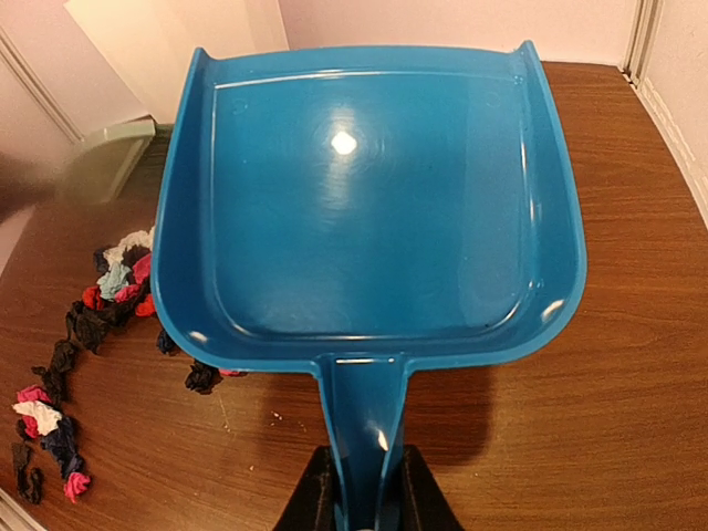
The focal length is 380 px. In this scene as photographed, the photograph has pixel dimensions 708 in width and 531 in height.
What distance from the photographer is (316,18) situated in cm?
48.4

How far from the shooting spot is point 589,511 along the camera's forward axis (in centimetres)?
19.2

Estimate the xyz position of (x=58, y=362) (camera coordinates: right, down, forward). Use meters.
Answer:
(-0.368, 0.121, 0.344)

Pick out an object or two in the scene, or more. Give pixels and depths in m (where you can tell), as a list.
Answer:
- dustpan (365,211): 0.110 m
- brush (105,165)

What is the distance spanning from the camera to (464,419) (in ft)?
0.829

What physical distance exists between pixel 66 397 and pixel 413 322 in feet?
1.475

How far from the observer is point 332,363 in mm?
80

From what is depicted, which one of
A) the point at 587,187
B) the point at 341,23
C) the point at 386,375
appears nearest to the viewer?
the point at 386,375

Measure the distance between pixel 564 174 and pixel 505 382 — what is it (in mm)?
210

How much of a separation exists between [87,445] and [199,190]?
0.372 meters

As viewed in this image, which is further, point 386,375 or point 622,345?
point 622,345

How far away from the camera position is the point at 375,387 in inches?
3.09

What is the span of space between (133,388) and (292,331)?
0.322m

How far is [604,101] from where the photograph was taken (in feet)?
1.306

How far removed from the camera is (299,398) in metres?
0.287

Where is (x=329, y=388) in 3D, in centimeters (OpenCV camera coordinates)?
(-0.7, 2.7, 7.8)

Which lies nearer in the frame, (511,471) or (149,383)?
(511,471)

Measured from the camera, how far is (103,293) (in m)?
0.372
